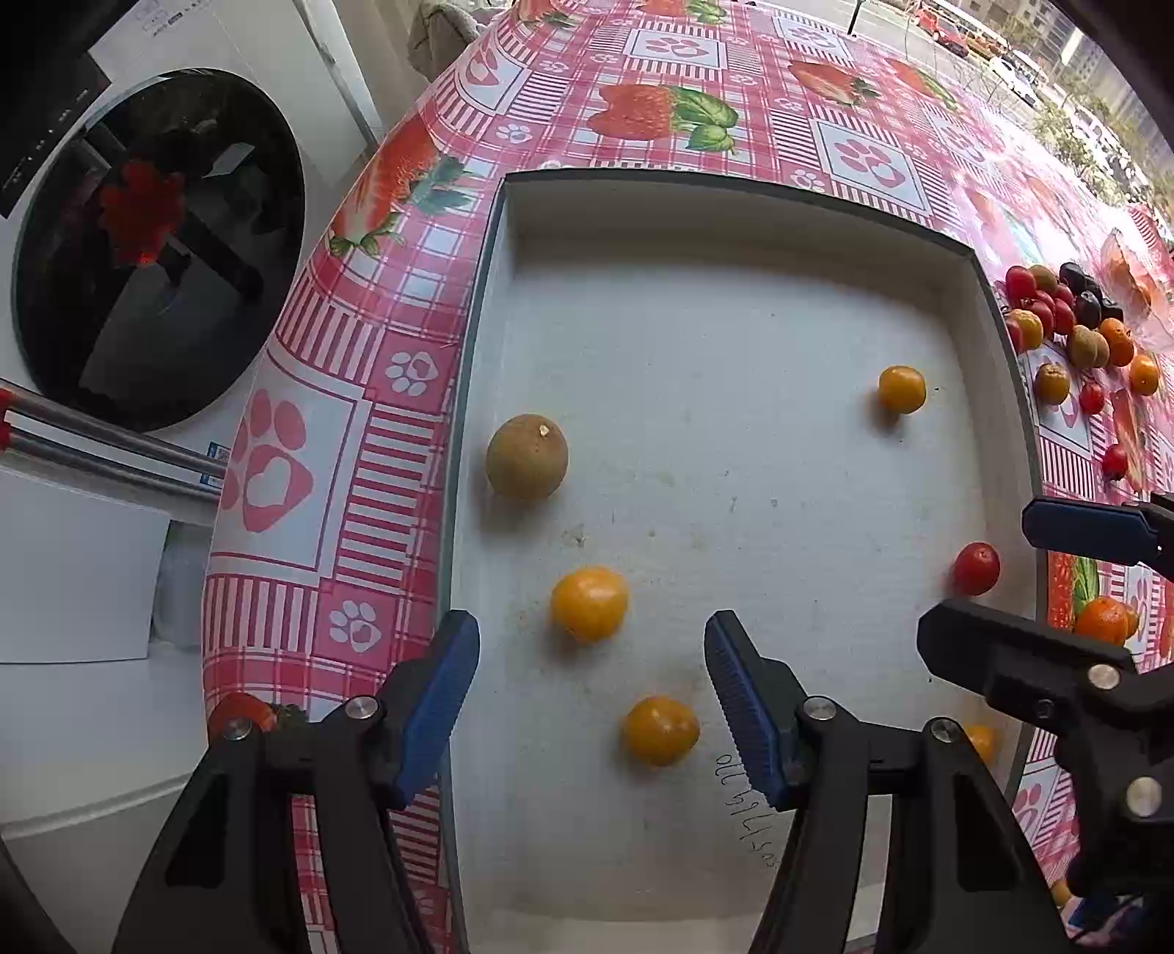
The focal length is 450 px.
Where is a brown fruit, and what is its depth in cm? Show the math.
Location: (527, 448)
Endpoints: (522, 499), (531, 414)
Span in pixels = √((531 − 522)² + (499 − 414)²) = 85 px
True span ≈ 2.6 cm
Distance from the camera = focal length × true span ÷ span in pixels = 450 × 2.6 ÷ 85 = 13.8 cm
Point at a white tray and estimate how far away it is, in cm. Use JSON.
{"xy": [706, 332], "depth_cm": 15.7}
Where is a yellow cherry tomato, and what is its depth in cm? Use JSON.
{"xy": [662, 726], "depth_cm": 12.0}
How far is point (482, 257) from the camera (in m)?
0.133
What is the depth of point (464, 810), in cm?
13.2
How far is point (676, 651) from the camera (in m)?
0.139
